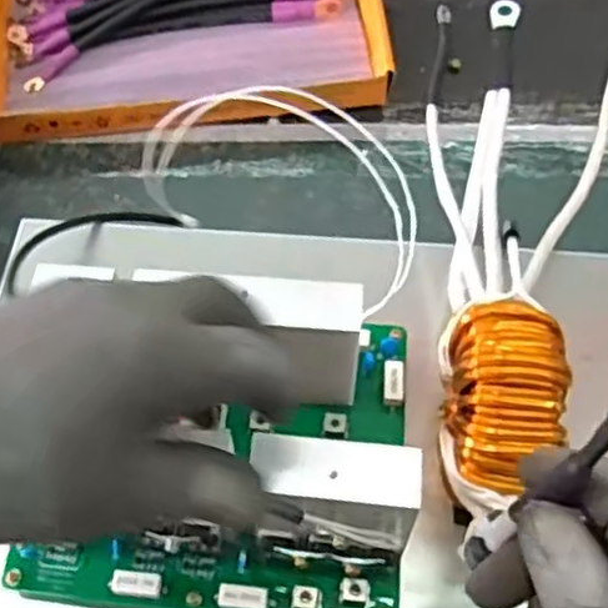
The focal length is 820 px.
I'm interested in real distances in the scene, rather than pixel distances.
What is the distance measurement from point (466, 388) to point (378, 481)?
60mm

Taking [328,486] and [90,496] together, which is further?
[328,486]

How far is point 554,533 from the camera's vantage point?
0.262 metres

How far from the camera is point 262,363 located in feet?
0.920

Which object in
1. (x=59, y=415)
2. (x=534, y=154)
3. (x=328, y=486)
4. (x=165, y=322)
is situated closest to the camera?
(x=59, y=415)

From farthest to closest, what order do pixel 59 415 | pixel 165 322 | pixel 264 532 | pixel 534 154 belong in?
pixel 534 154 → pixel 264 532 → pixel 165 322 → pixel 59 415

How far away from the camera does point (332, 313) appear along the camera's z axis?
0.372m

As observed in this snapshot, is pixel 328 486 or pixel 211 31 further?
pixel 211 31

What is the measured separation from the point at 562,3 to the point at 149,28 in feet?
1.241

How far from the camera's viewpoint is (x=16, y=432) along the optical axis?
224 millimetres

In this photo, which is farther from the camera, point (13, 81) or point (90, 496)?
point (13, 81)

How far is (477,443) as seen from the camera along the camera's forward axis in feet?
1.160

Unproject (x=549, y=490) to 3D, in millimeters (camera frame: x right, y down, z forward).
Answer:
(77, 58, 265)

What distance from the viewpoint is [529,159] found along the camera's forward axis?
69.1 centimetres

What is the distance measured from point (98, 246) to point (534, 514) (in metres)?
0.339

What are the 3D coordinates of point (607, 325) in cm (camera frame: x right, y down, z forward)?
(17.2, 1.2, 48.5)

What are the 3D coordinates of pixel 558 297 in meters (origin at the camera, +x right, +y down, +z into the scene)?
(0.149, -0.004, 0.500)

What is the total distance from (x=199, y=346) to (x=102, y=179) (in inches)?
18.19

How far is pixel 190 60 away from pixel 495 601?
22.56 inches

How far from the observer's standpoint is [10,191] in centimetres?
67.3

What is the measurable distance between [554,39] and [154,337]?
61.6 cm

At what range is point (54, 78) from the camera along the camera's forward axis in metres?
0.730

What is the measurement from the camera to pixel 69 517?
0.239 meters
